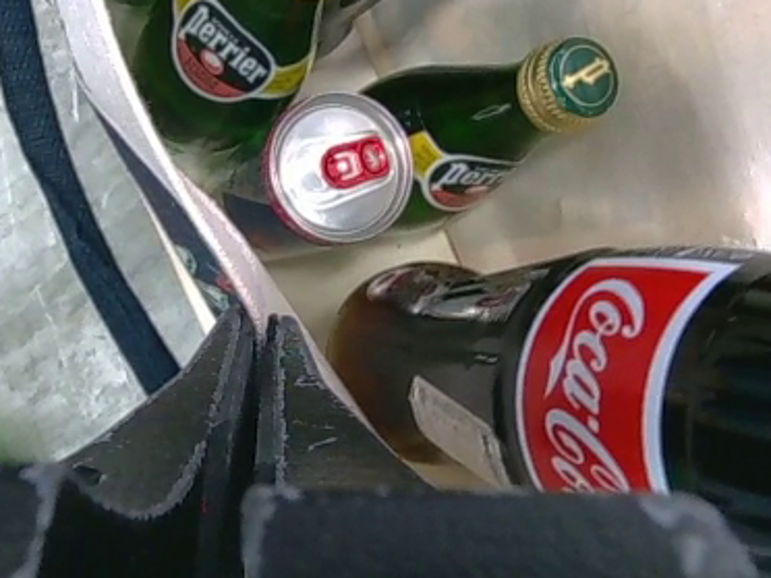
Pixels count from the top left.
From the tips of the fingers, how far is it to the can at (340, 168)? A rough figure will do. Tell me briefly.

Right now, the can at (340, 168) is 132 millimeters from the gripper tips.

